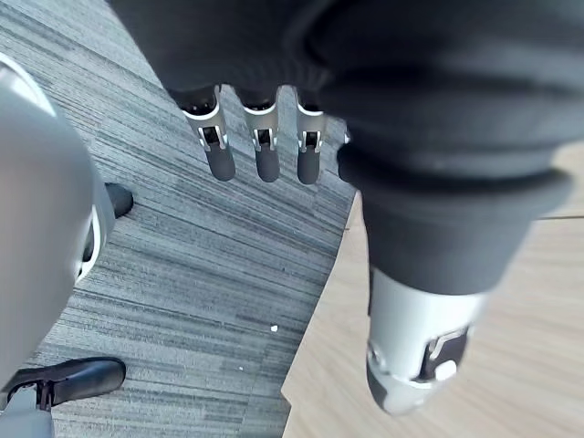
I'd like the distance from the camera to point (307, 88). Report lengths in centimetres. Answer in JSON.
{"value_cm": 5.9}

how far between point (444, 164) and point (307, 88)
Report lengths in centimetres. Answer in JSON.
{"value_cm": 3.4}

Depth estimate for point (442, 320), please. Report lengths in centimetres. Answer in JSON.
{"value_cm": 5.5}

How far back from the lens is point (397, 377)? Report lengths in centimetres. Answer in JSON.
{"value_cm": 6.6}

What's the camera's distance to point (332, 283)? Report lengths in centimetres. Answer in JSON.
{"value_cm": 73.7}

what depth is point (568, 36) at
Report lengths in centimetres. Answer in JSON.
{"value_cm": 3.2}

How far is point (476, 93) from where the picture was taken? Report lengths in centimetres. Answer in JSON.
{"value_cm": 3.6}

